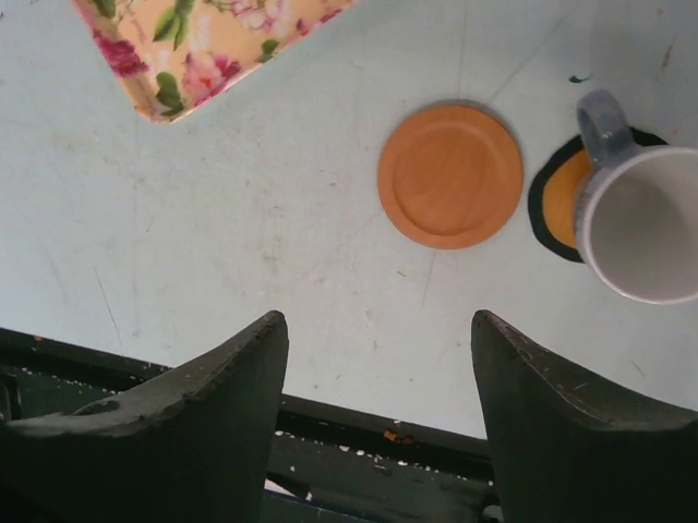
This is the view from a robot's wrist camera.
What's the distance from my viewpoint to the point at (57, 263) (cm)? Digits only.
38.9
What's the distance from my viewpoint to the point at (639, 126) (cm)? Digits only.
26.1
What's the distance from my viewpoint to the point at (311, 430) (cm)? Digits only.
37.6
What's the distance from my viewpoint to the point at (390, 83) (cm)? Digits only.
29.0
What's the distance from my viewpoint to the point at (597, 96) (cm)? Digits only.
20.7
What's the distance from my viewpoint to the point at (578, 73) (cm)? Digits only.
26.2
